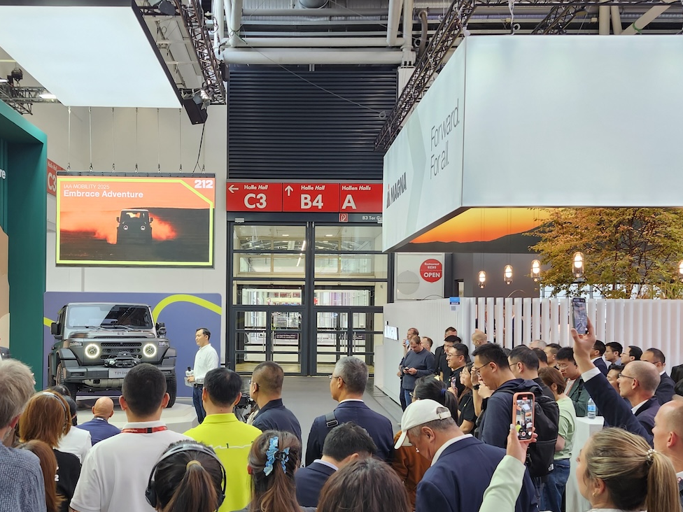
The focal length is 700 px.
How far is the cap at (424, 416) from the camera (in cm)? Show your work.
Endpoints: (394, 446), (448, 410)
True span ~ 26.6 cm
Span in pixels = sqrt((448 - 394)**2 + (446 - 410)**2) = 65 px
Distance = focal length * true span / span in pixels = 700 * 26.6 / 65 = 286.5 cm
